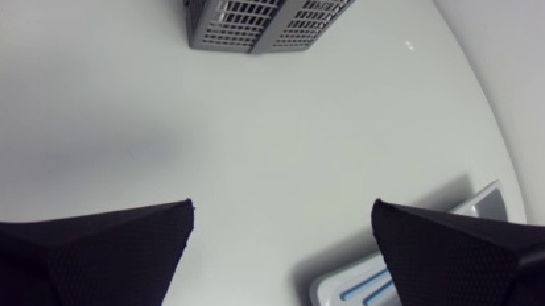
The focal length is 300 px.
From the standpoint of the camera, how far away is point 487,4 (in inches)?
20.27

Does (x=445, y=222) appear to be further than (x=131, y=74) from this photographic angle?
No

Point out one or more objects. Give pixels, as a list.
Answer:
- tray (337, 292)

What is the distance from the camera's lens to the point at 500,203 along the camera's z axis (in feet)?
1.20

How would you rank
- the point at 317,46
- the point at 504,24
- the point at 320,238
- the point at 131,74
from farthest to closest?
the point at 504,24, the point at 317,46, the point at 320,238, the point at 131,74

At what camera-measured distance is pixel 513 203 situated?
1.636 feet

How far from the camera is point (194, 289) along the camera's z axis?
0.704 feet

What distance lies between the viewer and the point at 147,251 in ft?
0.24

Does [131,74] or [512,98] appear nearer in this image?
[131,74]

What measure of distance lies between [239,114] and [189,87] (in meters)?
0.05

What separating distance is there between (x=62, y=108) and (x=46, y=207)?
8.4 cm

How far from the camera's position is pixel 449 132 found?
1.441 ft

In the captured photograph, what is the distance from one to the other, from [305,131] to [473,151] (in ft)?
1.20

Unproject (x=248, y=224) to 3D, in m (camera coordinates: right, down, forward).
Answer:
(-0.020, 0.062, 0.252)

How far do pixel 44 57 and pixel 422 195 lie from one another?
46.2 cm

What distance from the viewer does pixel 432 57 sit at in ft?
1.64

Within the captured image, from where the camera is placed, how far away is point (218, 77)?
0.936 feet

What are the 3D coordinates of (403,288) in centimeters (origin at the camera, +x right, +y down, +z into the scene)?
(3.9, 4.2, 7.8)
